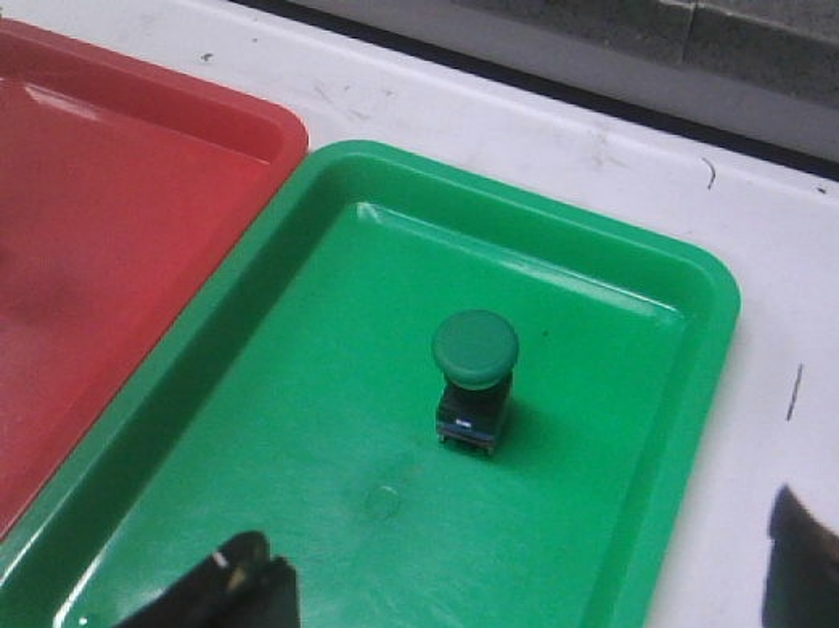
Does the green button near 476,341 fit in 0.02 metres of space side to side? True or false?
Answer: false
